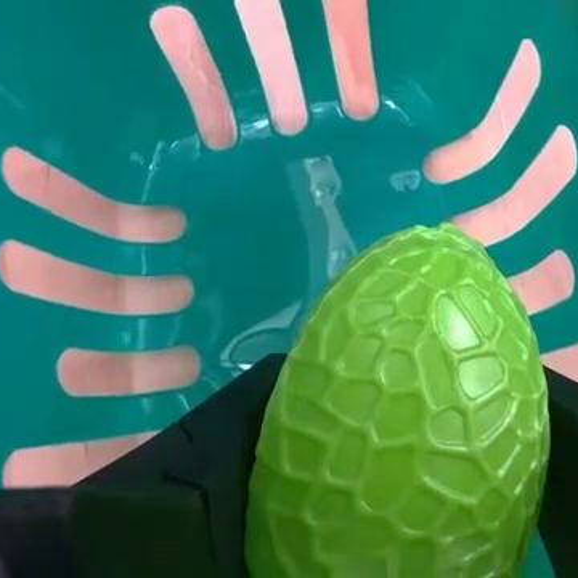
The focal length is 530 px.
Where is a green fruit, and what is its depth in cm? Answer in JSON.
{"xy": [398, 408], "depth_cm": 6.8}
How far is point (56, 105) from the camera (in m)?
0.148
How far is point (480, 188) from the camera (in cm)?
17.9
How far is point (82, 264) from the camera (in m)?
0.160
